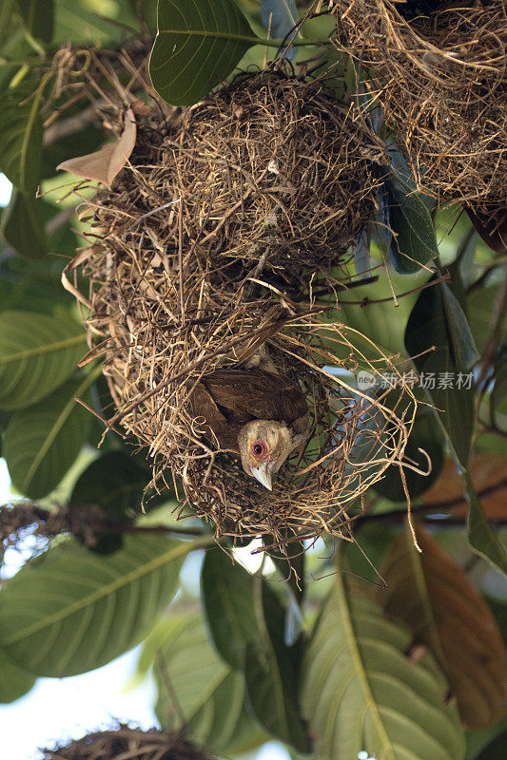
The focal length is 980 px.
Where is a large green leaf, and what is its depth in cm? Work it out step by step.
Location: (445, 362)
Edge pixels: (430, 288), (464, 466)
Apparent size = √((464 - 430)² + (466 - 288)²) = 181 px
Real size ≈ 9.4 cm
Distance = focal length × real size / apparent size = 980 × 9.4 / 181 = 50.9 cm
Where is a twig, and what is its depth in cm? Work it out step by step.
Location: (495, 330)
Edge pixels: (479, 384), (506, 263)
Apparent size = √((506 - 479)² + (384 - 263)²) = 124 px
Real size ≈ 8.1 cm
Distance = focal length × real size / apparent size = 980 × 8.1 / 124 = 64.0 cm
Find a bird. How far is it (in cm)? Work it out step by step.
Location: (253, 417)
Edge pixels: (204, 375), (292, 452)
Apparent size = √((292 - 204)² + (452 - 375)²) = 117 px
Real size ≈ 5.3 cm
Distance = focal length × real size / apparent size = 980 × 5.3 / 117 = 44.4 cm
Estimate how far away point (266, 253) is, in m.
0.451
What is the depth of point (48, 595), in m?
0.657
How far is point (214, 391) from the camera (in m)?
0.447
